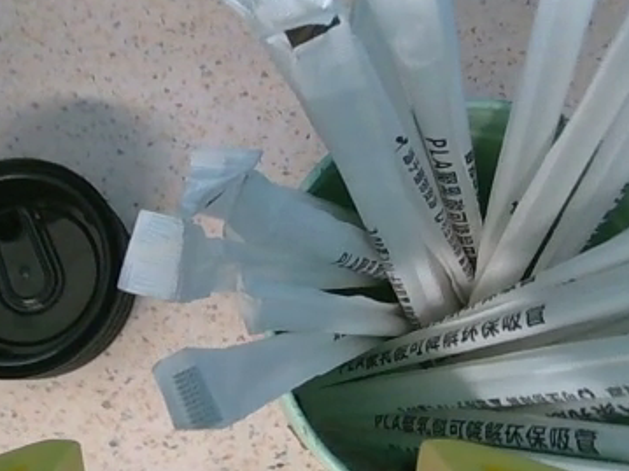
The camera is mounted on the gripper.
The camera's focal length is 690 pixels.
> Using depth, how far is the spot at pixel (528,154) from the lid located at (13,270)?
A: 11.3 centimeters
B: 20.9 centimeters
B
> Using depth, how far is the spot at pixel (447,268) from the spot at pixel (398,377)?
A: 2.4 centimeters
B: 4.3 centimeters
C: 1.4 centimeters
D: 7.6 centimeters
B
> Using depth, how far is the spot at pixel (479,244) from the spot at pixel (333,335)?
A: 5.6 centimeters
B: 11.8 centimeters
A
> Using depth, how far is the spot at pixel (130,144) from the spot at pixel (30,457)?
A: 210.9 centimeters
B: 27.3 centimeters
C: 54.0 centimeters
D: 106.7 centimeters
B
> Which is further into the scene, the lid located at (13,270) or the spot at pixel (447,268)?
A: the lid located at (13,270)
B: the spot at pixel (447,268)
A
